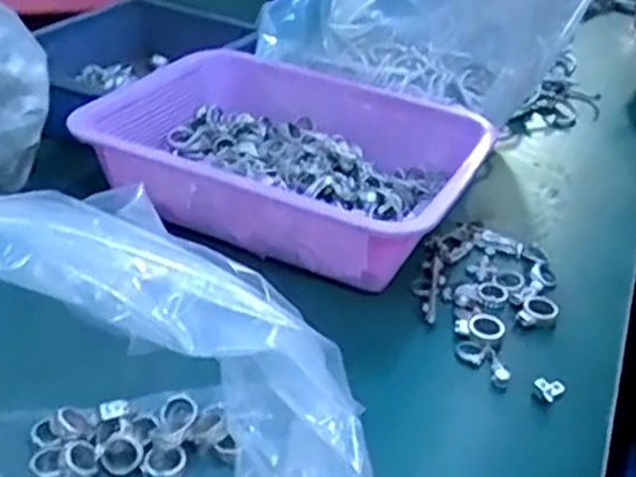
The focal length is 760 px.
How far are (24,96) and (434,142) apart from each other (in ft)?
1.110

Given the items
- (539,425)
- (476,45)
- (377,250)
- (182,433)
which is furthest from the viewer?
(476,45)

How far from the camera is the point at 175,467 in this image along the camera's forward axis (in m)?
0.420

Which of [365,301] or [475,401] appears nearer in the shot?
[475,401]

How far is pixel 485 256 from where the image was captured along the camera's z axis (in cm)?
62.0

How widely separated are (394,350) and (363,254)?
73 millimetres

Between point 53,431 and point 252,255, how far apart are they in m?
0.220

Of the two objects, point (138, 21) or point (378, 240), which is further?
point (138, 21)

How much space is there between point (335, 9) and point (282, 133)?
0.557 feet

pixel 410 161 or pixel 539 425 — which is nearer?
pixel 539 425

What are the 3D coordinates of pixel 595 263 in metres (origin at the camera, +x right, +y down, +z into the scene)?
(0.235, 0.021, 0.637)

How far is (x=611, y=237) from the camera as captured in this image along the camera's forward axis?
673mm

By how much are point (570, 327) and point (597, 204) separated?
0.202m

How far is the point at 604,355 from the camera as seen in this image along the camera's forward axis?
52.5cm

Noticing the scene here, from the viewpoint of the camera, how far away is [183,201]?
1.995 ft

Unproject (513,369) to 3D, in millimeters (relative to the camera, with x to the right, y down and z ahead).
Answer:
(131, 88, 506)

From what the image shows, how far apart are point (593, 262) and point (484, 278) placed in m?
0.115

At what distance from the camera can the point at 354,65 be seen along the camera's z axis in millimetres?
738

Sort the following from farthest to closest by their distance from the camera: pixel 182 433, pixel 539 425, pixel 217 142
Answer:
pixel 217 142 > pixel 539 425 > pixel 182 433

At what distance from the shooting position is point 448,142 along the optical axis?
0.673 meters

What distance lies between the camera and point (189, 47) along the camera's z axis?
0.891 meters

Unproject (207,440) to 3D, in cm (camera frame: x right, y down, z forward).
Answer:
(-6.2, 11.4, 43.2)

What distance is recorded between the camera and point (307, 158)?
65.9cm
